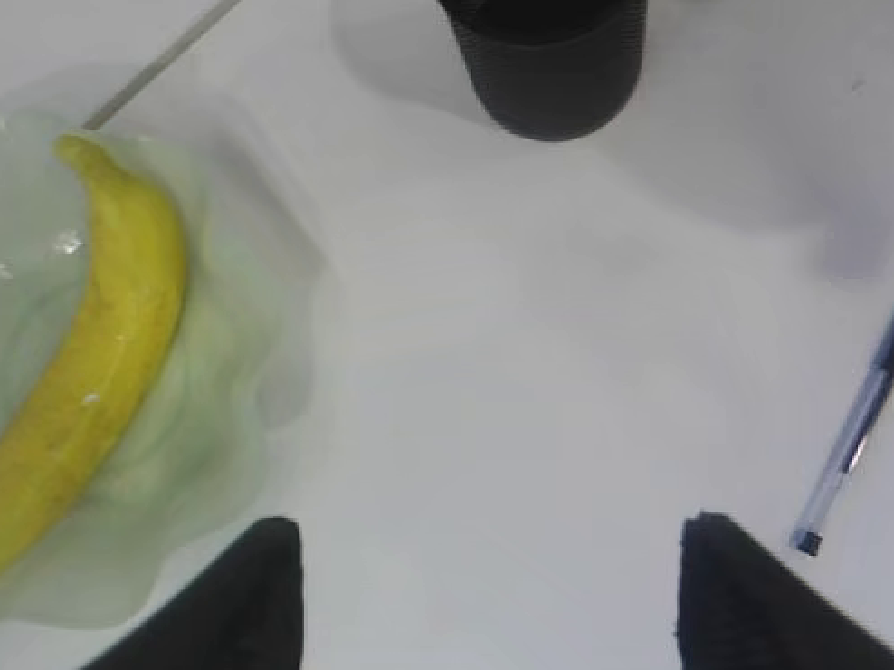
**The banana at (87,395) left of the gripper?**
yes

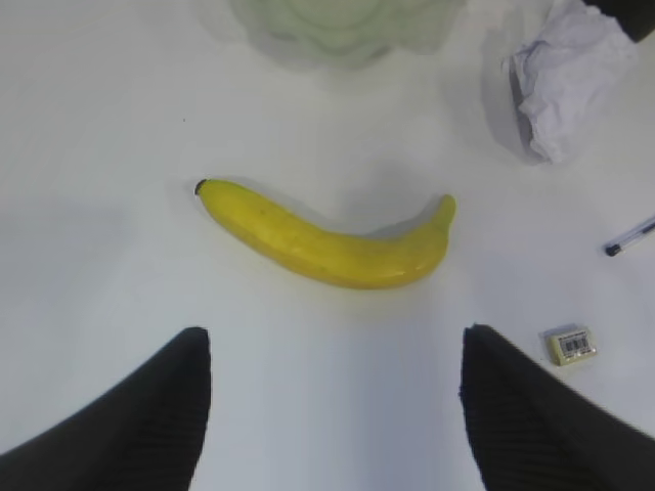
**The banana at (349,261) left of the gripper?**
no

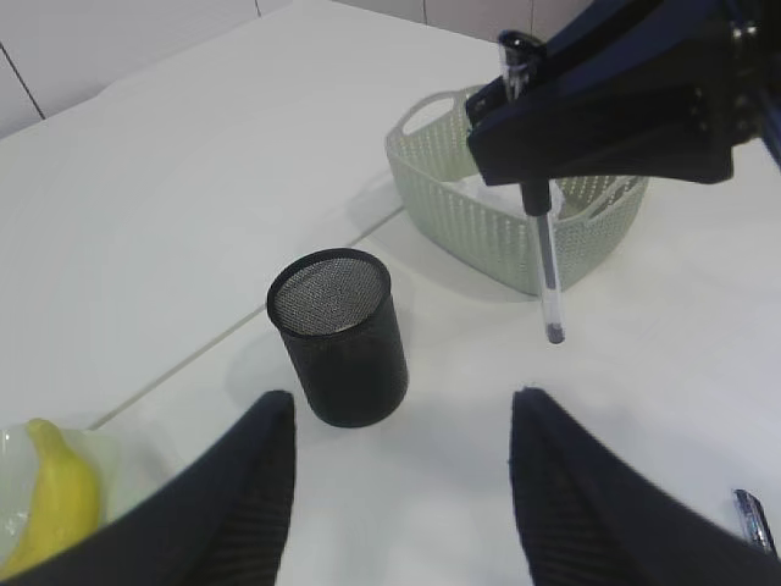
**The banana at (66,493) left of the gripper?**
yes

